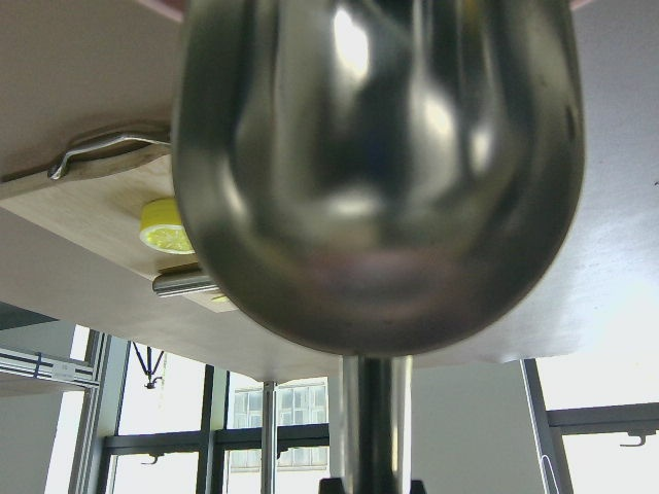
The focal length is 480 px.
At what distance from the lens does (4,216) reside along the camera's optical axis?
1.382 ft

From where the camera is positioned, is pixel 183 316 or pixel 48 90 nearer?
pixel 48 90

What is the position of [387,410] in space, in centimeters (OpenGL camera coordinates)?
(1.3, -3.8, -11.0)

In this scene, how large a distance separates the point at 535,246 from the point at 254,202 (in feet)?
0.243

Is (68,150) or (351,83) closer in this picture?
(351,83)

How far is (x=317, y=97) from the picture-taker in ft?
0.327

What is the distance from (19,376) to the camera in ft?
3.930

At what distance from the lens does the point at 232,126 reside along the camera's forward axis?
0.109 metres

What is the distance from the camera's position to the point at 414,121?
101 mm

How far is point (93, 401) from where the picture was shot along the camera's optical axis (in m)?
1.459

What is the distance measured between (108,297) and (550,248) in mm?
613

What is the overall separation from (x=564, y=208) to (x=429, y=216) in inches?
1.99

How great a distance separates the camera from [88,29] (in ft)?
0.811

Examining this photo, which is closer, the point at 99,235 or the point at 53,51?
the point at 53,51

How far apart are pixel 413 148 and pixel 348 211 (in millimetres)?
19

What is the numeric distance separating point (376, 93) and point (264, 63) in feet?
0.083

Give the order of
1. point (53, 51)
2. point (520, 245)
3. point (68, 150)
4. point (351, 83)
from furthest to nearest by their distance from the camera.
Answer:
point (68, 150) > point (53, 51) > point (520, 245) > point (351, 83)

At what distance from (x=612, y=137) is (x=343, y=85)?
0.328 meters

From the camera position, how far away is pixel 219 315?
2.346 feet

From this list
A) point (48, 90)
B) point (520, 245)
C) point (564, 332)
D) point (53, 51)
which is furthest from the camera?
point (564, 332)

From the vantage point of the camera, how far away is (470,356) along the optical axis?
107.1 cm

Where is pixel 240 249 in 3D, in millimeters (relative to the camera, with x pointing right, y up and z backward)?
(-22, -1, -118)

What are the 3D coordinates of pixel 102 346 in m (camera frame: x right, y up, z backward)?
(-0.725, -0.320, -1.511)
